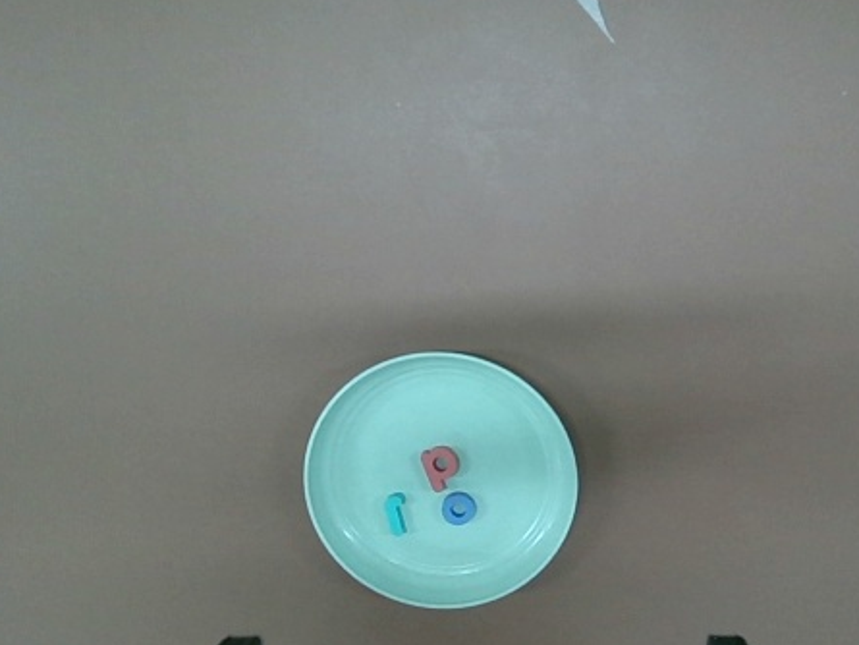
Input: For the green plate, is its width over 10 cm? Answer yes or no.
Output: yes
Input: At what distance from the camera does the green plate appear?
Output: 57.1 cm
